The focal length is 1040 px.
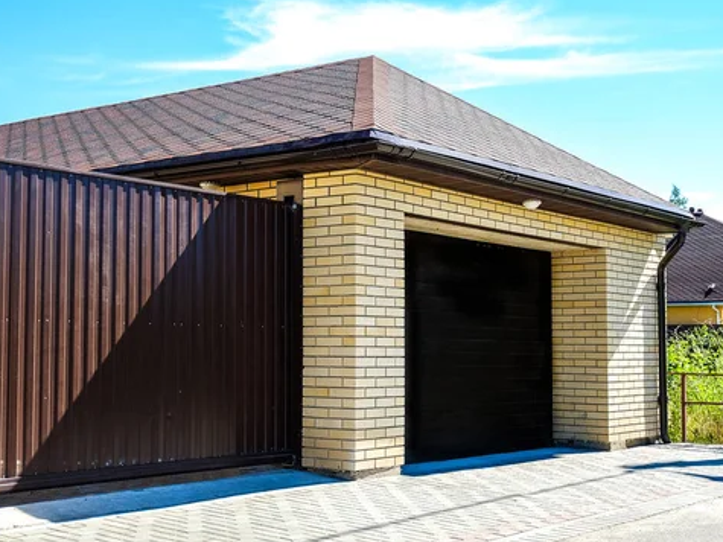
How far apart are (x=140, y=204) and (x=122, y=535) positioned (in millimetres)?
2774

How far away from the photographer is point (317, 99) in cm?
1138

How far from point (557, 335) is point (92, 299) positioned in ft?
23.1

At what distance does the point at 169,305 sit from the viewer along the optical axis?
27.6 ft

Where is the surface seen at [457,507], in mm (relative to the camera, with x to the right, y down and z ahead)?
(727, 1794, 7937)

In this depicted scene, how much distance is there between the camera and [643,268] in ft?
45.2

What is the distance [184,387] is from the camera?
849 centimetres

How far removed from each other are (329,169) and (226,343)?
179 centimetres

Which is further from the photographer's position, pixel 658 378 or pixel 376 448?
pixel 658 378

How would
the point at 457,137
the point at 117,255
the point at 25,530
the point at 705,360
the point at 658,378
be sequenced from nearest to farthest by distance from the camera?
the point at 25,530 → the point at 117,255 → the point at 457,137 → the point at 658,378 → the point at 705,360

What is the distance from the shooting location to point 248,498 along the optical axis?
317 inches

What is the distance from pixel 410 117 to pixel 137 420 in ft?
14.2

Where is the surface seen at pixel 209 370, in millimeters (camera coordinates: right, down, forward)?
(-1272, 833, 8706)

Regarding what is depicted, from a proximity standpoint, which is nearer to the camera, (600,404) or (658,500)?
(658,500)

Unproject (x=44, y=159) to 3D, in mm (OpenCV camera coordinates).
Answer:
(-3792, -1340, 12431)

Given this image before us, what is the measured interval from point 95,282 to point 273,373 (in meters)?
2.04

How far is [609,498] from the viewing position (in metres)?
8.66

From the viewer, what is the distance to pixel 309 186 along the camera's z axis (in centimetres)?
954

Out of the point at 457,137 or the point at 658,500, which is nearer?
the point at 658,500

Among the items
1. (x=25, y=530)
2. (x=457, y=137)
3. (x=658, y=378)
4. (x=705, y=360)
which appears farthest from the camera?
(x=705, y=360)

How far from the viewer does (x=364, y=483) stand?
353 inches

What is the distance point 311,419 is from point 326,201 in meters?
1.96

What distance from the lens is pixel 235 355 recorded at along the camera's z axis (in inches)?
352
